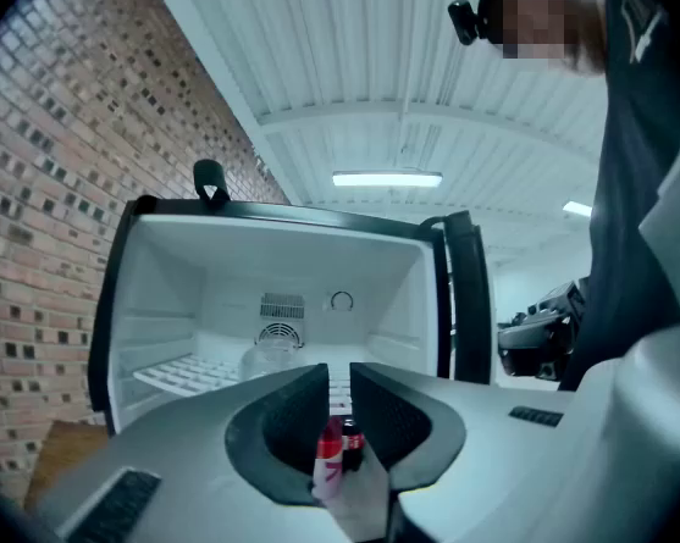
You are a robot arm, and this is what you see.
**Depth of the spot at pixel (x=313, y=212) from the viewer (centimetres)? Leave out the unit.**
19.3

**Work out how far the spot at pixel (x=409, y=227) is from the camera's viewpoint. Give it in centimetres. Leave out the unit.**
21.3

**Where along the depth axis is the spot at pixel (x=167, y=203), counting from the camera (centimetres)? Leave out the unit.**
16.3

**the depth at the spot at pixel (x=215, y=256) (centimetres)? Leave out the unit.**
26.9

